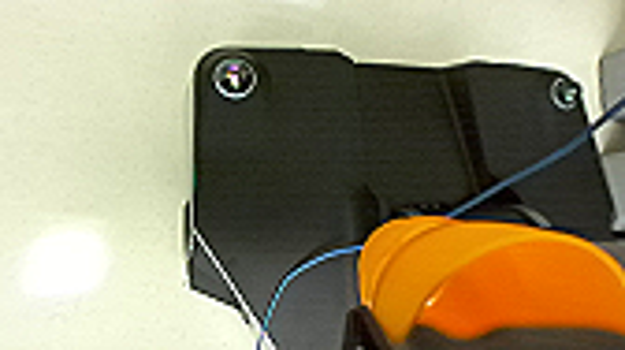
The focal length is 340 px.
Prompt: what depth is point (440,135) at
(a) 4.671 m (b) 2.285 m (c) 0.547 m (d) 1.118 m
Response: c

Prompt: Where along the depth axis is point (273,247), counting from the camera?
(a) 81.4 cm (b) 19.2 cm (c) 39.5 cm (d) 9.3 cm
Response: c

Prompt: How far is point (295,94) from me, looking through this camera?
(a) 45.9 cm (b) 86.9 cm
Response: a

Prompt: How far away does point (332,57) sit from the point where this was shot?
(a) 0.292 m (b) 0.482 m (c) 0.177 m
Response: b

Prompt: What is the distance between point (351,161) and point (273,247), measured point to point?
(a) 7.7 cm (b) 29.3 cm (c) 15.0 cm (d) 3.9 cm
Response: c

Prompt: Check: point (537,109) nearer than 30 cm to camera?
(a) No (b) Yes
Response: a

